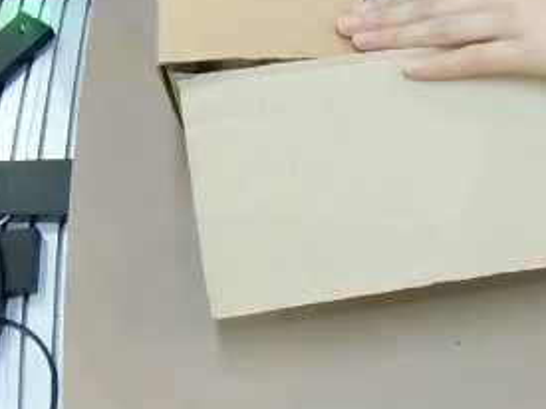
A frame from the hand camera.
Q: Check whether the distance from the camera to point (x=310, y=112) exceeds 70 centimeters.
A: no
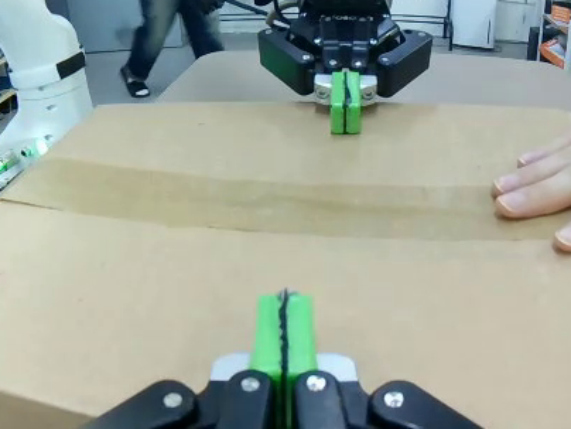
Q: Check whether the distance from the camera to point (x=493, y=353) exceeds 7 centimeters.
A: yes
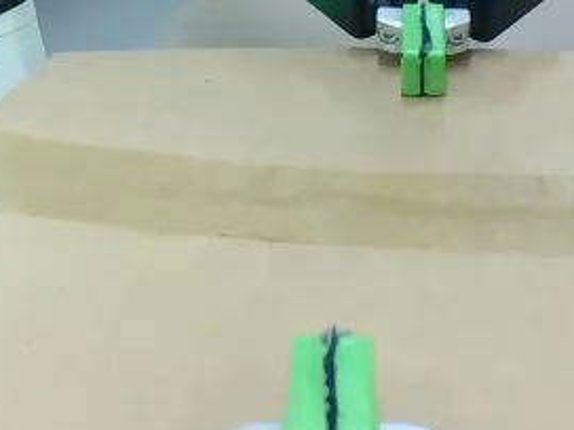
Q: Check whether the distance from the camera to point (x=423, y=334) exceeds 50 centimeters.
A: no
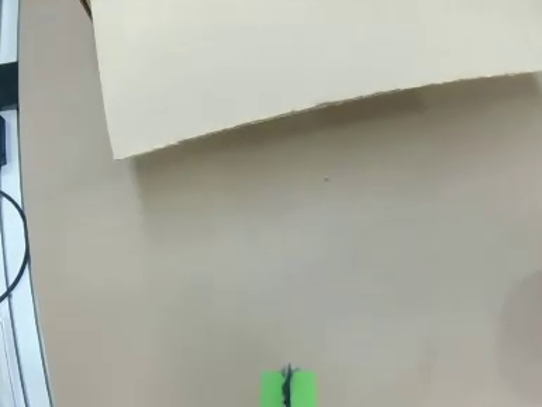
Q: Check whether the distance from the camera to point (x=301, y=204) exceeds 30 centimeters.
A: yes
